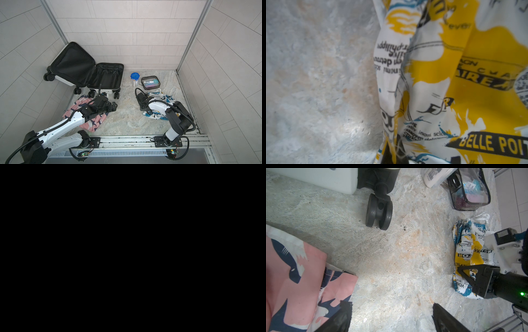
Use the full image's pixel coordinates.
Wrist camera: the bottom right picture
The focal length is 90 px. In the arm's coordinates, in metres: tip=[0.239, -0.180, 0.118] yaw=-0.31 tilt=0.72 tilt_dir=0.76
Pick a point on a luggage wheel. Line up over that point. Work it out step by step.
Luggage wheel: at (379, 212)
Spot straight below the gripper: (371, 287)
Offset right in the image ≈ 0.001 m
Offset up in the image ≈ 0.135 m
Image right, in the arm's axes = (cos(yaw), sin(yaw)) = (cos(-0.31), sin(-0.31)) = (0.952, -0.305)
Image up, in the arm's axes = (-sin(yaw), cos(yaw)) = (0.305, 0.952)
Move = offset right × image right + offset up × image up = 0.001 × (0.952, -0.305) + 0.135 × (0.305, 0.952) = (0.042, 0.128) m
Target = tip + move = (0.239, -0.180) + (0.042, 0.128) = (0.281, -0.052) m
Length of the move = √(0.042² + 0.128²) = 0.135 m
Lined up before moving (within 0.02 m)? 0.135 ≥ 0.02, so no
